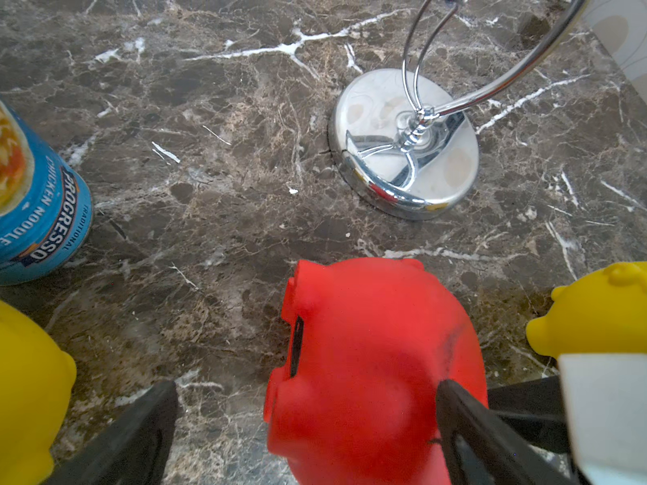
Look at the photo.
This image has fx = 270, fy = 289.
Question: For alignment with the yellow piggy bank at column 597, row 308, is a rightward move of the end effector required? Write 1 for yes and 0 for no.
Answer: 1

Question: on the wrist cam picture how far up or down is the tin can at column 4, row 199 from where the fingers aim
Answer: 1.9 inches up

Question: How big is the sideways gap from the hand to the tin can at column 4, row 199, and which way?
Answer: 5.4 inches to the left

Question: The tin can at column 4, row 199 — how far ahead of the fingertips along the approach axis?
Answer: About 2.2 inches

